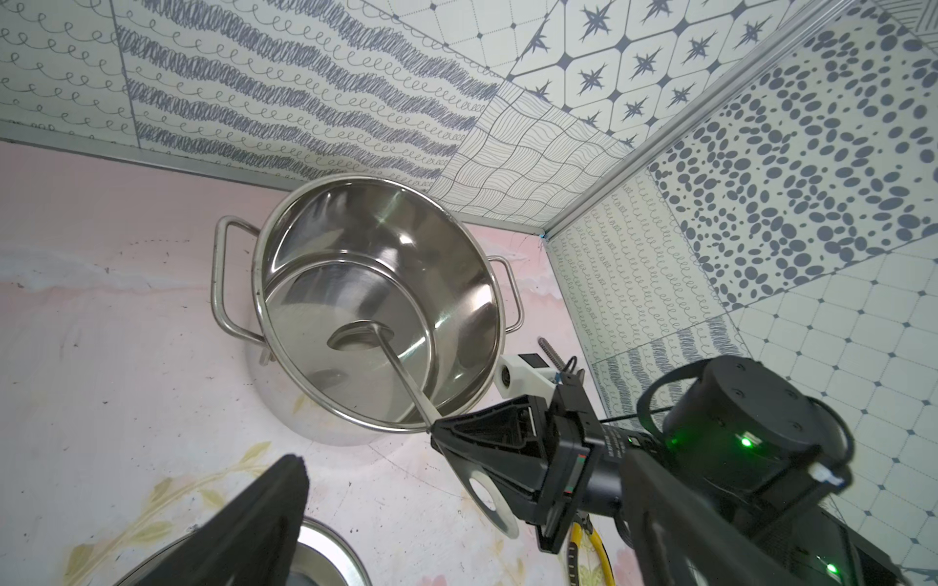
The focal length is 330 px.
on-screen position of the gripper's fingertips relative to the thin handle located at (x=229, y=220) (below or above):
Below
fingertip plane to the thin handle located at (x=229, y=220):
20 centimeters
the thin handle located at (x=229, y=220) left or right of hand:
Left
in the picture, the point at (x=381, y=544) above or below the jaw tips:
Below
